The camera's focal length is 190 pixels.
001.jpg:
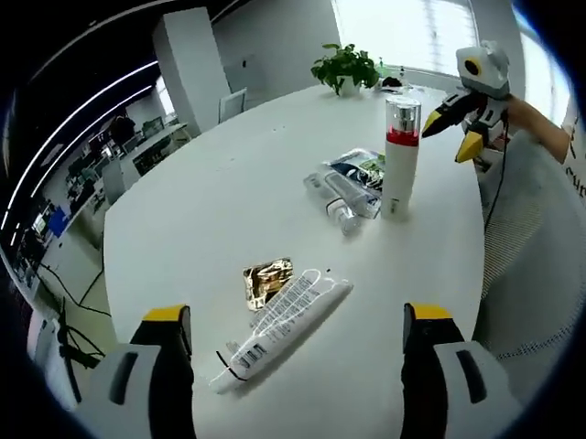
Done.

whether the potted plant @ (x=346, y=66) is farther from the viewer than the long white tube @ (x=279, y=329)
Yep

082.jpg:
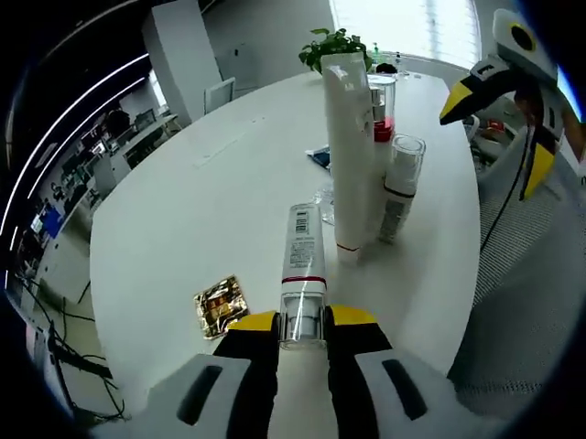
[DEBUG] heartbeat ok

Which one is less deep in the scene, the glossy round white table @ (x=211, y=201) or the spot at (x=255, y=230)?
The spot at (x=255, y=230)

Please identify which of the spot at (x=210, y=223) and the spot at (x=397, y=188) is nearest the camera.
The spot at (x=397, y=188)

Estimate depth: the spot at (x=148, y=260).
About 26.0cm

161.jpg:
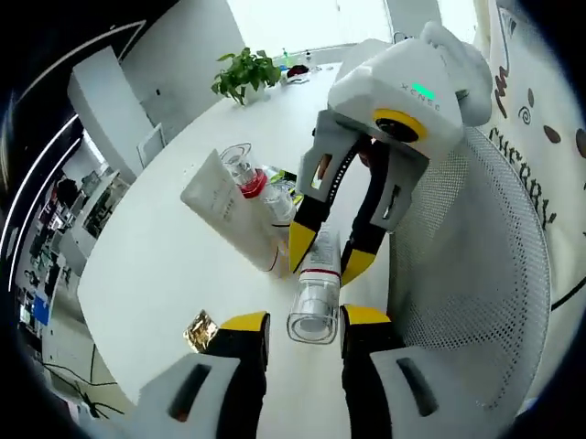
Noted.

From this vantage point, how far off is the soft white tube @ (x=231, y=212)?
About 17.0cm

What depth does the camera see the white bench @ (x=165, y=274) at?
About 32.4cm

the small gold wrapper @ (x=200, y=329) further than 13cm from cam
Yep

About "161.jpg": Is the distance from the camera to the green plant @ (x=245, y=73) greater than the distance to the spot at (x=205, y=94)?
Nope

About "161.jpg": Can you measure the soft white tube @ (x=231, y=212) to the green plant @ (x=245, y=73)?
About 91.8cm

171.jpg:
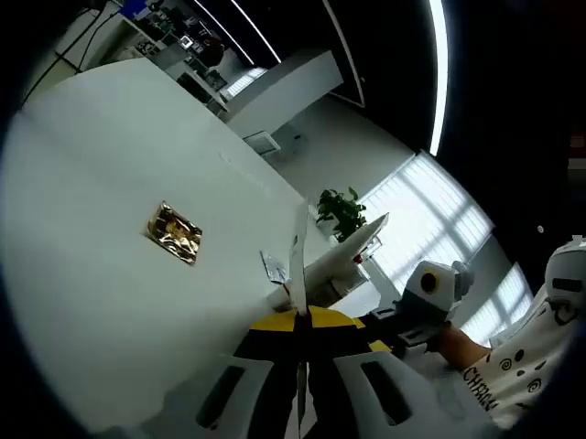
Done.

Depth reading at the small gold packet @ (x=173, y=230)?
About 17.4cm

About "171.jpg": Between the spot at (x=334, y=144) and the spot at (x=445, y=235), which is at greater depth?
The spot at (x=334, y=144)

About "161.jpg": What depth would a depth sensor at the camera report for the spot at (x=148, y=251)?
About 38.4cm

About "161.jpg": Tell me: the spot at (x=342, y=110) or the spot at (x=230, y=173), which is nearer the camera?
The spot at (x=342, y=110)

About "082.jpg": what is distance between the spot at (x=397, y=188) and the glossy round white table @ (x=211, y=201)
About 29.6cm

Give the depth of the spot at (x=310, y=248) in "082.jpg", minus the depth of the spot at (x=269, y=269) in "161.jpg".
-10.9cm

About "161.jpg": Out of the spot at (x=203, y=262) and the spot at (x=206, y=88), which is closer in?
The spot at (x=203, y=262)

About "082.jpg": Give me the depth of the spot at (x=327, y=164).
About 31.3cm

